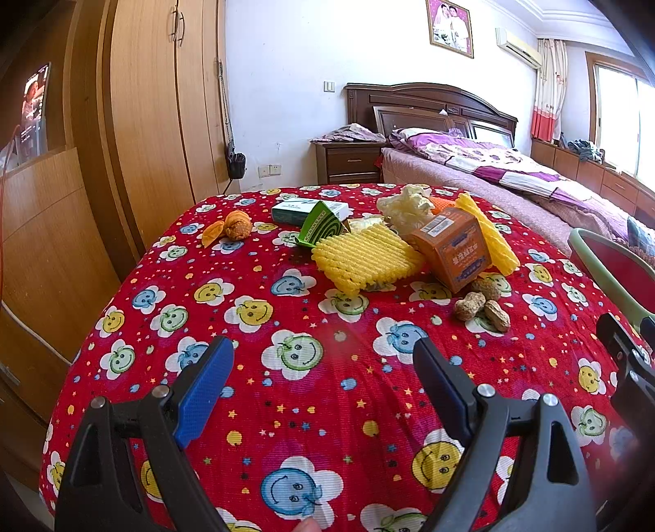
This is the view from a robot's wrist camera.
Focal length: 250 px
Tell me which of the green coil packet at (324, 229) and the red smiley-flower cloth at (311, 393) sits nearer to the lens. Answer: The red smiley-flower cloth.
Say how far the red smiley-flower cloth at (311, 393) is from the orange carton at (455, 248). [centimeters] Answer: Approx. 13.9cm.
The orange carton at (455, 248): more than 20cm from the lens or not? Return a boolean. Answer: False
